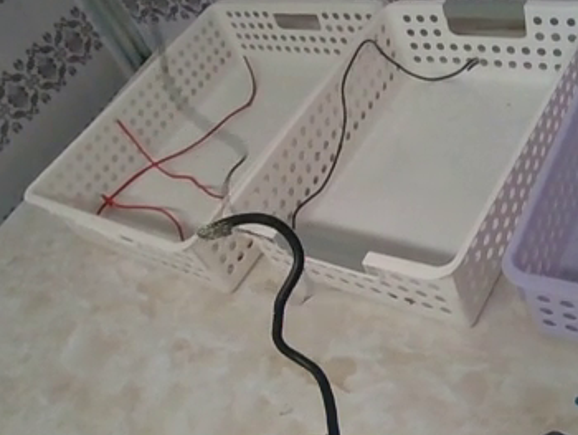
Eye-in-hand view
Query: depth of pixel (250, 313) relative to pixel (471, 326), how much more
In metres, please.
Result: about 0.094 metres
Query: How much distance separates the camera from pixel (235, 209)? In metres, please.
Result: about 0.533 metres
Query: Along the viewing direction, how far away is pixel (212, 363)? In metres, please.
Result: about 0.534 metres
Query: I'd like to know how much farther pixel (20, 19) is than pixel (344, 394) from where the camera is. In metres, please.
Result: about 0.410 metres
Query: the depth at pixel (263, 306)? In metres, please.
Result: about 0.554 metres
